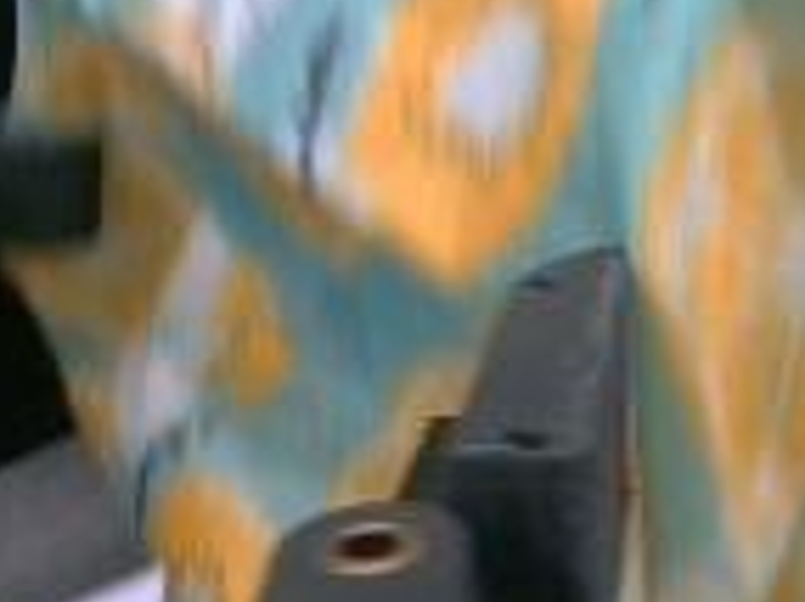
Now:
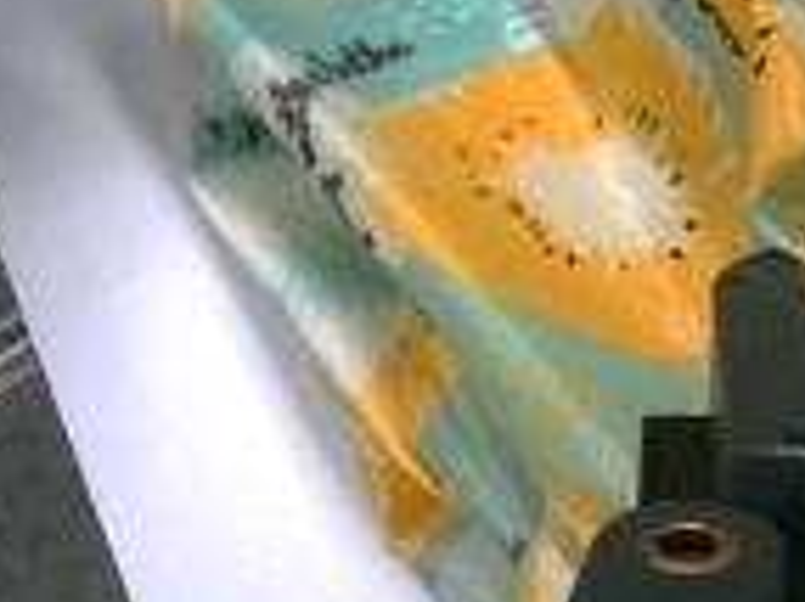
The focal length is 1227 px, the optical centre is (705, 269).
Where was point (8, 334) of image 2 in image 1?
out of view
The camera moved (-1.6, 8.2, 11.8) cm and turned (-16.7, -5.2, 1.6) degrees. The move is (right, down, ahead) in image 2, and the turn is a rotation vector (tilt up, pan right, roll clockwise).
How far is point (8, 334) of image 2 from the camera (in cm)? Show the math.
Match in image 1: out of view, so can't triangulate
Estimated depth ≈ 117.3 cm
